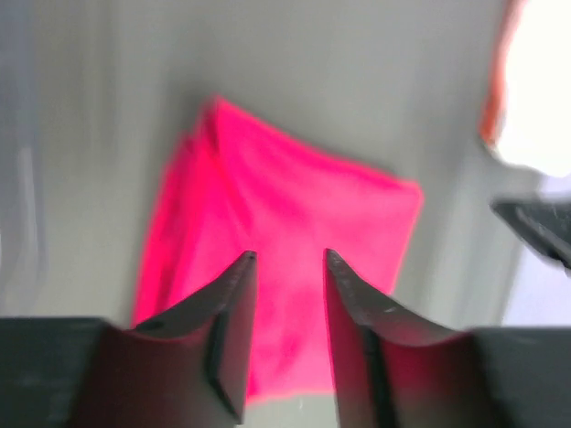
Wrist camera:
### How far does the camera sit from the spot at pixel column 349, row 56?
0.307 meters

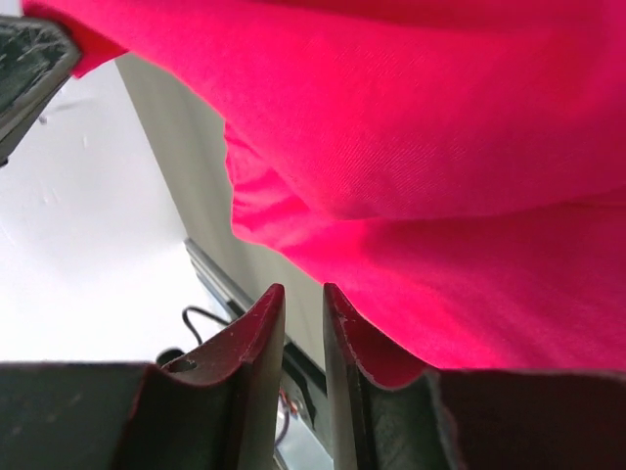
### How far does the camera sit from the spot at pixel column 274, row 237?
0.233 meters

